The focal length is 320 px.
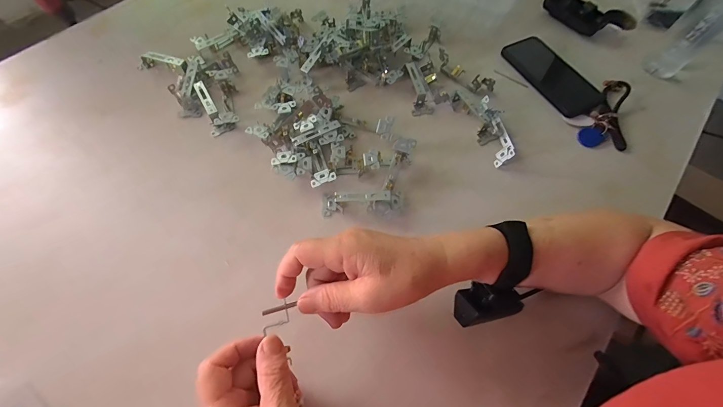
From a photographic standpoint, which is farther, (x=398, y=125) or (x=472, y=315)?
(x=398, y=125)

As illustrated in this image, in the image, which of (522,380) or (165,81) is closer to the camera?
(522,380)

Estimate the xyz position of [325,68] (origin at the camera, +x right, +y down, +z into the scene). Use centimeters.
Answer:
(-5.9, -22.1, 52.4)

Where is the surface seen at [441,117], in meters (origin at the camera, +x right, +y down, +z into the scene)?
(0.122, -0.131, 0.488)

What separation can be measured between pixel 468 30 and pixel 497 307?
1.492 feet

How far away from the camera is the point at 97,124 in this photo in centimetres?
46.8

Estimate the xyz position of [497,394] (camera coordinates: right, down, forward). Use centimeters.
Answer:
(13.8, 19.3, 32.5)

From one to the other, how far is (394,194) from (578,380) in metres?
0.279

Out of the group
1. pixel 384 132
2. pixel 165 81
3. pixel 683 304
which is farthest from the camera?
pixel 165 81

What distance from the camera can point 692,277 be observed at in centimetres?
24.9

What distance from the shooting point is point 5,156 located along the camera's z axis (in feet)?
1.438

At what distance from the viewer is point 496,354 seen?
339 millimetres

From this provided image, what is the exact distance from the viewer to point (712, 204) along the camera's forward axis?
0.910 m

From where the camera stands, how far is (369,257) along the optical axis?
0.857ft

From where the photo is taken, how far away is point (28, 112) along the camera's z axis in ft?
1.541

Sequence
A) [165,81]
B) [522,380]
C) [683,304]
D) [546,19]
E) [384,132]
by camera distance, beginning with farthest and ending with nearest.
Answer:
[546,19] → [165,81] → [384,132] → [522,380] → [683,304]

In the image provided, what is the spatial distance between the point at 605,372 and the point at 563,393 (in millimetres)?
129

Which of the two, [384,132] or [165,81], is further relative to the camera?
[165,81]

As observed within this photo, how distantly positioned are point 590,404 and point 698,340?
0.728ft

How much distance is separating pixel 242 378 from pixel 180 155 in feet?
1.056

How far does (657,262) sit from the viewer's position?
0.889ft

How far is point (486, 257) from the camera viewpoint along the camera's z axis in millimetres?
275

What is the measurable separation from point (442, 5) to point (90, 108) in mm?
574
